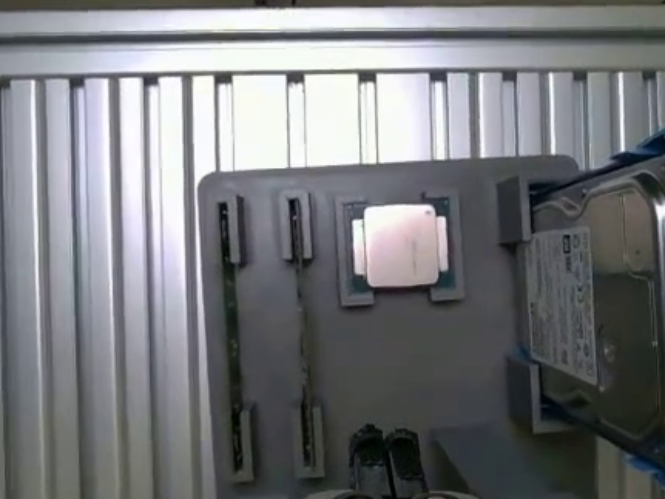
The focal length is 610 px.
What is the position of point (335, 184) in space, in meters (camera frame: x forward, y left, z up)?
(0.327, -0.002, 0.034)

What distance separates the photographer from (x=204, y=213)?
32.6 centimetres

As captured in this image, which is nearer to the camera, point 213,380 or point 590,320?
point 590,320

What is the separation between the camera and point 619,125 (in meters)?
0.343

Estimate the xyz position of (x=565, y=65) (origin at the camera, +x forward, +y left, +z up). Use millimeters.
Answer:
(342, -130, 102)

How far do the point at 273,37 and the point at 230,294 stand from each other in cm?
14.3

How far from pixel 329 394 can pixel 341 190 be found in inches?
4.29

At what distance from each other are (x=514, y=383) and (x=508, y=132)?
13.8cm

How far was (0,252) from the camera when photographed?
12.94 inches

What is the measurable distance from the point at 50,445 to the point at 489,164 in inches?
11.11

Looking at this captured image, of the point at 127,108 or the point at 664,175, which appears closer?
the point at 664,175

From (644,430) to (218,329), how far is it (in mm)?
207

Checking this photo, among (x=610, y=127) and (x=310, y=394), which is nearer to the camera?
(x=310, y=394)

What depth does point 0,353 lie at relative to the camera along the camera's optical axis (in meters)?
0.324

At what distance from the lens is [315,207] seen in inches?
12.79

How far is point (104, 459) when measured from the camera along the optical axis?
0.323 metres

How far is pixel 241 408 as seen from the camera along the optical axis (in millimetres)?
312

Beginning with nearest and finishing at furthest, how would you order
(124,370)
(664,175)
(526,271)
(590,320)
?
1. (664,175)
2. (590,320)
3. (526,271)
4. (124,370)

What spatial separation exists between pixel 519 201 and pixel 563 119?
0.076 m

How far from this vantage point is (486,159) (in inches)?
13.03

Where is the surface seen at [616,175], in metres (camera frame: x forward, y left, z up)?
(0.215, -0.101, 0.026)

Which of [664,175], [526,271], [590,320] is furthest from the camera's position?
[526,271]

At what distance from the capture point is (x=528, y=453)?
1.065ft
